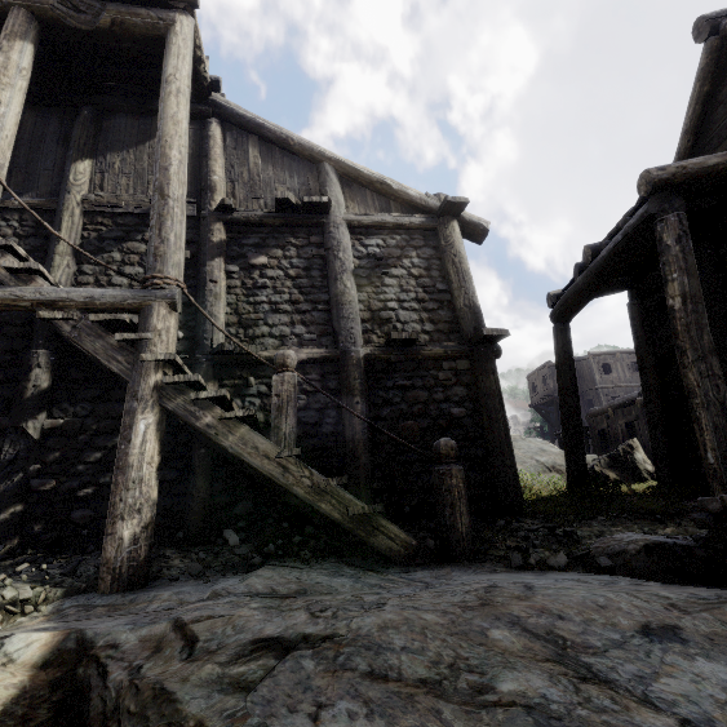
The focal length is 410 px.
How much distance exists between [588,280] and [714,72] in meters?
4.22

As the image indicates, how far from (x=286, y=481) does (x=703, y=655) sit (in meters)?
3.39

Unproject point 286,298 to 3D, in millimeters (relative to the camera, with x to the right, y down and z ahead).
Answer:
(-1438, -1210, 7539)

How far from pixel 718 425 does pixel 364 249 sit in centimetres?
610

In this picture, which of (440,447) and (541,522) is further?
(541,522)

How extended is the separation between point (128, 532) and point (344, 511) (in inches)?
83.1

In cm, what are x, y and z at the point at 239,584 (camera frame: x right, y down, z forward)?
(-112, 197, 378)

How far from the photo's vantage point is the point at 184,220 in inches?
210

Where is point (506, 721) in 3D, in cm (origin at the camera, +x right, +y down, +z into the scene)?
(65, 163, 199)

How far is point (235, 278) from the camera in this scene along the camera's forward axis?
7.51m

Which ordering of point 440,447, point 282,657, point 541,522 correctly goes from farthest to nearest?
point 541,522
point 440,447
point 282,657

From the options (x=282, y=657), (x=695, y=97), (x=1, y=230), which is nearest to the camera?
(x=282, y=657)

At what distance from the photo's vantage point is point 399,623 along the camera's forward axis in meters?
2.61

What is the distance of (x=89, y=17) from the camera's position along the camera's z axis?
6.06 m

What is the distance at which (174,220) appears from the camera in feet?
17.0

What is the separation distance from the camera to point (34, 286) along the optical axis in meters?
4.63

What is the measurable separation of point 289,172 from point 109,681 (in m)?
8.40

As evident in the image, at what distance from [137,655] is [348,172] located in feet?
27.6

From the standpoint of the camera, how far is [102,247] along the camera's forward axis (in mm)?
7215

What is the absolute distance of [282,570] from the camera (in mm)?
4121

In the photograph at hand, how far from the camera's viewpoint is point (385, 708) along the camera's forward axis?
2135mm

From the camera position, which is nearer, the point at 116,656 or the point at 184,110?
the point at 116,656

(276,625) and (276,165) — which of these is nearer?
(276,625)
